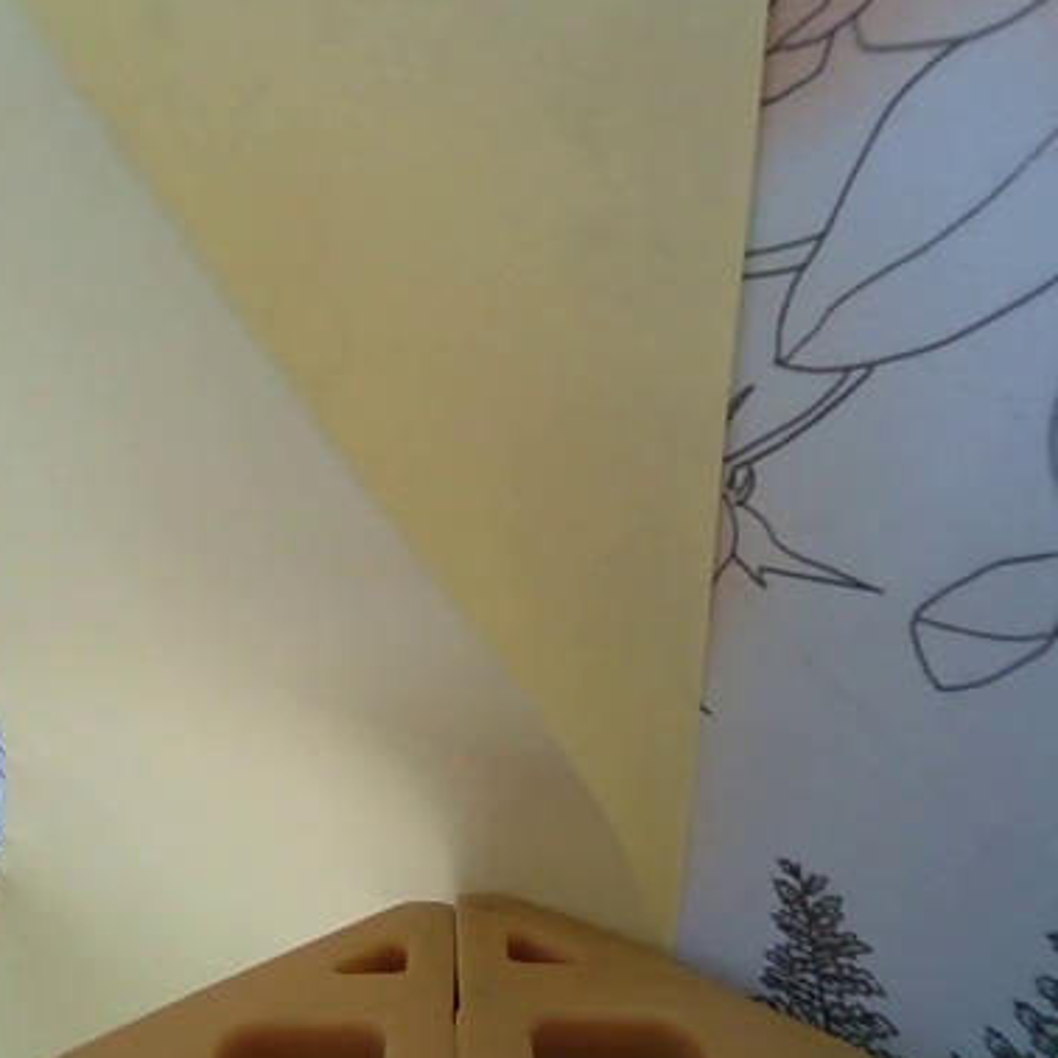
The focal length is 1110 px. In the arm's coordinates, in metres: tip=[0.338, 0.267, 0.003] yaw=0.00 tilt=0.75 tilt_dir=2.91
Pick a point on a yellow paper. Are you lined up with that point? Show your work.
Yellow paper: at (438, 118)
Where the gripper would land if lowered vertically: (470, 949)
Offset right in the picture ≈ -0.002 m
Offset up in the picture ≈ 0.066 m
Picture right, in the arm's axes = (cos(yaw), sin(yaw)) = (cos(0.00), sin(0.00)) = (1.000, 0.000)
Picture up, in the arm's axes = (-sin(yaw), cos(yaw)) = (0.000, 1.000)
Move = offset right * picture right + offset up * picture up = -0.002 * (1.000, 0.000) + 0.066 * (0.000, 1.000) = (-0.002, 0.066) m
New position = tip + move = (0.338, 0.267) + (-0.002, 0.066) = (0.336, 0.333) m
Distance to move = sqrt((-0.002)^2 + 0.066^2) = 0.066 m
Lined up (within 0.02 m)? 0.066 >= 0.02, so no
